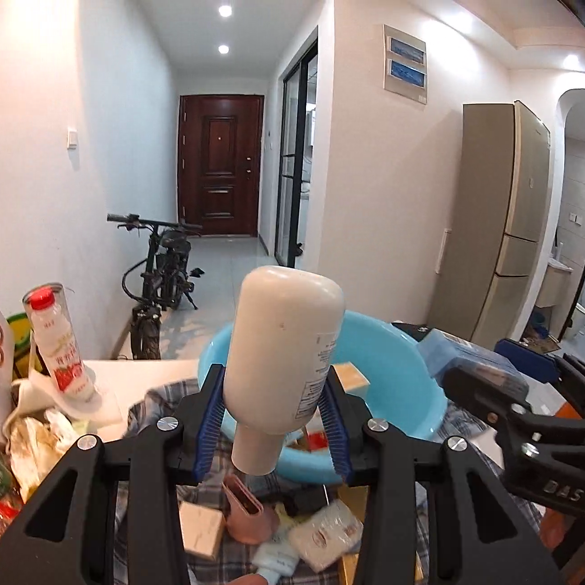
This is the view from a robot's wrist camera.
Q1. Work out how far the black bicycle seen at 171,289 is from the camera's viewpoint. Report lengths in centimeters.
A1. 174.1

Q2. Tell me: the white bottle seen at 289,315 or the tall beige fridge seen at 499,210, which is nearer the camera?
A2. white bottle

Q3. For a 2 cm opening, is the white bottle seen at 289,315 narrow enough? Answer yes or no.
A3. no

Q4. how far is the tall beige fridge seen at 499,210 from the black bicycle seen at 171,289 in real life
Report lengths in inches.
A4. 82.9

